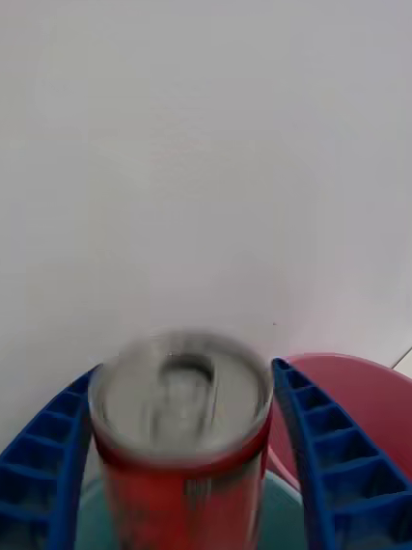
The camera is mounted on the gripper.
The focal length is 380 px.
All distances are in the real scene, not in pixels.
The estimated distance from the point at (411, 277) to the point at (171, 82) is 51.2 cm.
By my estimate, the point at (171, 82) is 16.8 cm from the camera.
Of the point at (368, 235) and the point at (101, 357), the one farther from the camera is the point at (368, 235).
